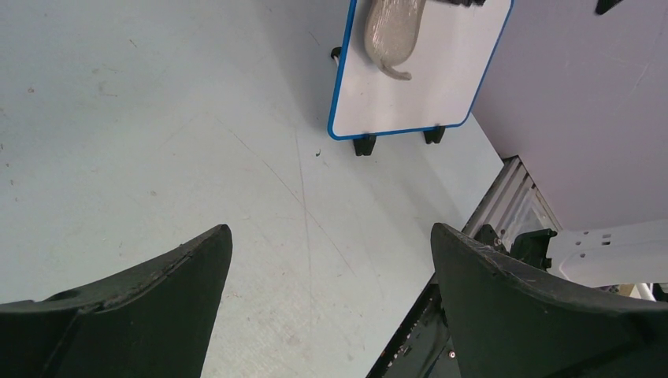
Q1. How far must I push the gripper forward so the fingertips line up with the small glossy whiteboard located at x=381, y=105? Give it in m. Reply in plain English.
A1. Counting only the direction the gripper points, the small glossy whiteboard located at x=381, y=105 is ahead of the jaw tips by 0.298 meters.

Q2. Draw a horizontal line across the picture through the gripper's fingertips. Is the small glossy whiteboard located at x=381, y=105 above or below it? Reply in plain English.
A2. The small glossy whiteboard located at x=381, y=105 appears above the gripper's fingertips in the picture.

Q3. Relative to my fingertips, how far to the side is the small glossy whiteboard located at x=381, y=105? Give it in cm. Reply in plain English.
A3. Centering the tool tip on the small glossy whiteboard located at x=381, y=105 calls for a sideways translation of 6.5 centimeters to the right.

